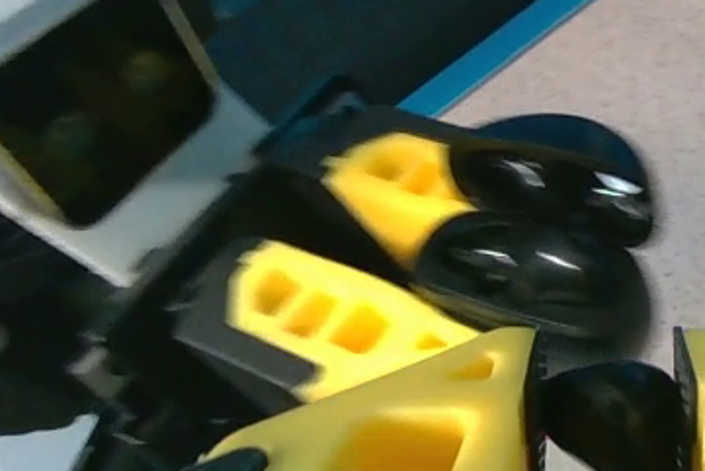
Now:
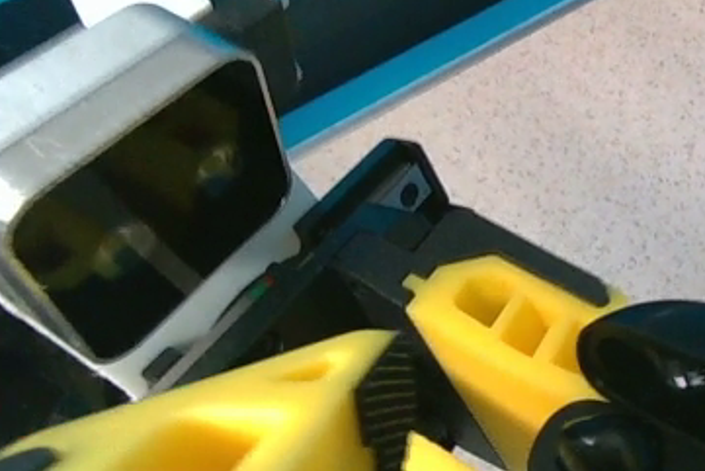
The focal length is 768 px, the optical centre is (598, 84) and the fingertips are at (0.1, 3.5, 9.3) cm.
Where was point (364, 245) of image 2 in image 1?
[298, 142]
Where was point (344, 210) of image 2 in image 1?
[289, 126]
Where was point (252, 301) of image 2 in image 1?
[216, 211]
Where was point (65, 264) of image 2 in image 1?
[25, 141]
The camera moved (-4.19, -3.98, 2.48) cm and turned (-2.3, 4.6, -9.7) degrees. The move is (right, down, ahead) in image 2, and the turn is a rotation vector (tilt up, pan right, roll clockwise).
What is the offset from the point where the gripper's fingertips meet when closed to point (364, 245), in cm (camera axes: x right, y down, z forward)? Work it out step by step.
In image 1: (298, 142)
Lens distortion: small
Corrected for the turn = (298, 142) rotated by (2.3, -4.6, 9.7) degrees = (222, 54)
Disparity in y = 54 - 245 = -191 px
Pixels from centre = 54 - 84 = -30 px
Depth = (focal length · move down - pixels from centre · move ahead) / disparity = (768 · (-3.98) - (-30) · 2.48) / (-191) = (-3056.64 - (-74.4)) / (-191) = -2982.24 / (-191) = 15.6 cm
Right of the camera = (x - centre x) · depth / focal length = (364 - 598) · 15.6 / 768 = -4.8 cm
Down from the camera = (y - centre y) · depth / focal length = (245 - 84) · 15.6 / 768 = 3.3 cm
From the fingertips = (right, down, depth) - fingertips = (-4.8, 3.3, 15.6) - (0.1, 3.5, 9.3) = (-4.9, -0.2, 6.3) cm
Between the fingers? no
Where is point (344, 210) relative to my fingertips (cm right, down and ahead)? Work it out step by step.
In image 1: (289, 126)
Lens distortion: small
Corrected for the turn = (289, 126) rotated by (2.3, -4.6, 9.7) degrees = (215, 36)
Disparity in y = 36 - 210 = -174 px
Pixels from centre = 36 - 84 = -48 px
Depth = (focal length · move down - pixels from centre · move ahead) / disparity = (768 · (-3.98) - (-48) · 2.48) / (-174) = (-3056.64 - (-119.04)) / (-174) = -2937.6 / (-174) = 16.9 cm
Right of the camera = (x - centre x) · depth / focal length = (344 - 598) · 16.9 / 768 = -5.6 cm
Down from the camera = (y - centre y) · depth / focal length = (210 - 84) · 16.9 / 768 = 2.8 cm
From the fingertips = (right, down, depth) - fingertips = (-5.6, 2.8, 16.9) - (0.1, 3.5, 9.3) = (-5.7, -0.7, 7.6) cm
Between the fingers? no
